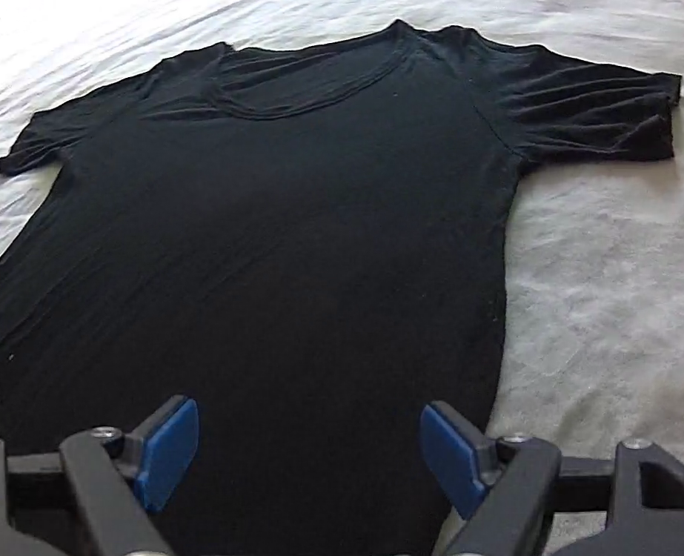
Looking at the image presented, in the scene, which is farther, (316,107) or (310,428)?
(316,107)

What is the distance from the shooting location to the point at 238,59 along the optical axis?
514 mm

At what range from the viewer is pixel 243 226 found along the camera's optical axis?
334 mm

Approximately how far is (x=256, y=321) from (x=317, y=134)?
0.556 ft

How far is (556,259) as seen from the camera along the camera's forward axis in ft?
0.89

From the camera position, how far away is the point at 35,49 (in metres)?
0.79

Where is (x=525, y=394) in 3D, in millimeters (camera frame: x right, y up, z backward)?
(78, -49, -221)

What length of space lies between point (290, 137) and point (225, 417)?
22.7 cm

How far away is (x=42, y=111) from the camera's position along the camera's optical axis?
55.8cm

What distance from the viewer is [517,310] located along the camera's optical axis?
0.25 meters

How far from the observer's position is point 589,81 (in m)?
0.36

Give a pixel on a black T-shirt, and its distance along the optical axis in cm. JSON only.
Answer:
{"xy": [273, 227], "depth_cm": 32.6}

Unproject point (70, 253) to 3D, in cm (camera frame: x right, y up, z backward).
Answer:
(-19.0, 1.7, -35.4)

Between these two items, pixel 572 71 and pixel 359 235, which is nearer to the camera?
pixel 359 235

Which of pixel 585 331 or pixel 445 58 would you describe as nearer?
pixel 585 331

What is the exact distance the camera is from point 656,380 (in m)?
0.21

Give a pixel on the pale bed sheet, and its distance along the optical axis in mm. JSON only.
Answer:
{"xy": [636, 340], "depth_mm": 226}

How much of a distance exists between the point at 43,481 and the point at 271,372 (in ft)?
0.56

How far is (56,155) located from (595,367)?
46.8 centimetres
